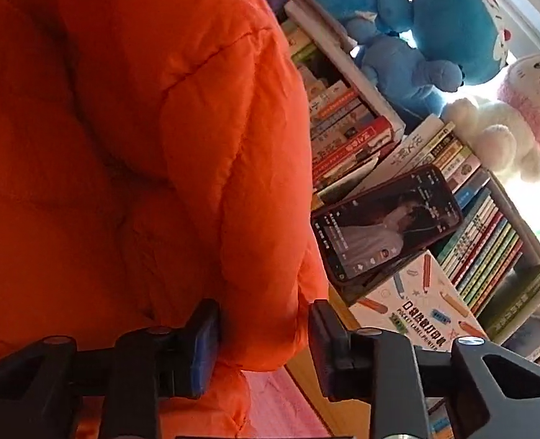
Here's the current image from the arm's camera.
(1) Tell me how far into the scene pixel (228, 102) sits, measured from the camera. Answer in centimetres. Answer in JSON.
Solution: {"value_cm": 10.3}
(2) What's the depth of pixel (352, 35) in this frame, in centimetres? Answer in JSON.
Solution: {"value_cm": 50.1}
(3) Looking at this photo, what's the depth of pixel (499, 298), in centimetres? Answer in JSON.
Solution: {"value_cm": 46.9}
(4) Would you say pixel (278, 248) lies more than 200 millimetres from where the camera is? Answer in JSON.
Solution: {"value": false}
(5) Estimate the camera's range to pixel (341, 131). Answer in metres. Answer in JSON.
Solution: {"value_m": 0.483}
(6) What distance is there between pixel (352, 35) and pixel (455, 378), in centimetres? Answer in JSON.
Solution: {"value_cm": 48.6}
